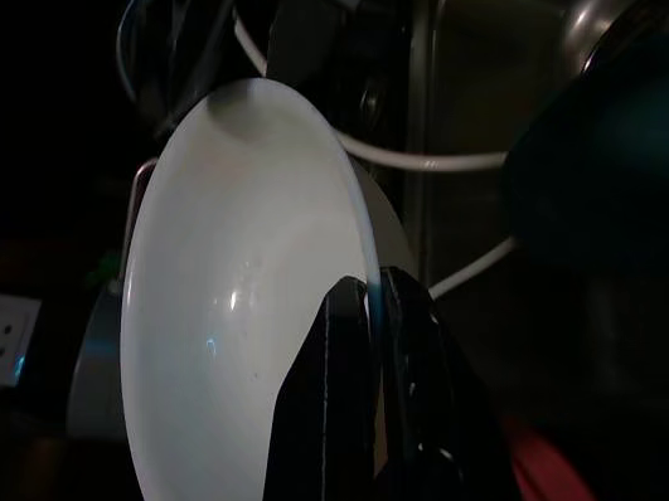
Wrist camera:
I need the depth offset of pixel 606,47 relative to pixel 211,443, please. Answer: 264 mm
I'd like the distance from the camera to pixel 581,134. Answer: 327 mm
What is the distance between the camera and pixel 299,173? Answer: 161 mm
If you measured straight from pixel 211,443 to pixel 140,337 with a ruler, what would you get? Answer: 50 mm
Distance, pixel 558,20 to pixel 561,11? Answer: 9 mm
